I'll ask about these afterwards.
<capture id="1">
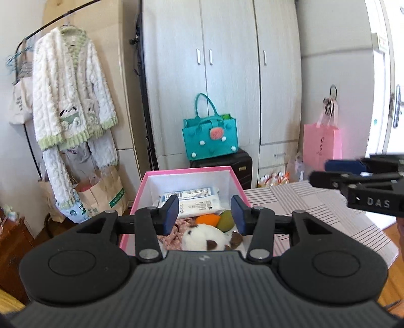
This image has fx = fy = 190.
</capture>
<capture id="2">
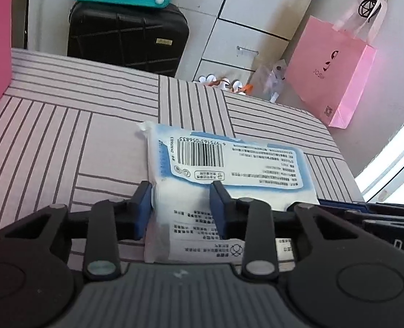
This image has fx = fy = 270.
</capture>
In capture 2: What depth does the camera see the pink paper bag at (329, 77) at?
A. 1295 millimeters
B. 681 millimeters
B
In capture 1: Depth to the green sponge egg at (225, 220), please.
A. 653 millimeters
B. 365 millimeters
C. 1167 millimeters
B
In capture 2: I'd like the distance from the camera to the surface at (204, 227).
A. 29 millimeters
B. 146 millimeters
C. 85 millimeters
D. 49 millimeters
B
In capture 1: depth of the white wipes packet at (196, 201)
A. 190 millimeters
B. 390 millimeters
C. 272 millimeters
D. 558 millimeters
B
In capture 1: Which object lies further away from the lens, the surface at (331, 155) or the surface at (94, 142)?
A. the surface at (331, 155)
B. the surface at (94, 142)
B
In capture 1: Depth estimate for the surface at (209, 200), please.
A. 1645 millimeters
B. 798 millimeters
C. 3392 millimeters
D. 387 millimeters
D
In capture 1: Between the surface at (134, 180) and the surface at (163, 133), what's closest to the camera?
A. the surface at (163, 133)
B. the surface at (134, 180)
A
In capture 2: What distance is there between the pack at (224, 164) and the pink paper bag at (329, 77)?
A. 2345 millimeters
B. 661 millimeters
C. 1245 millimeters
B
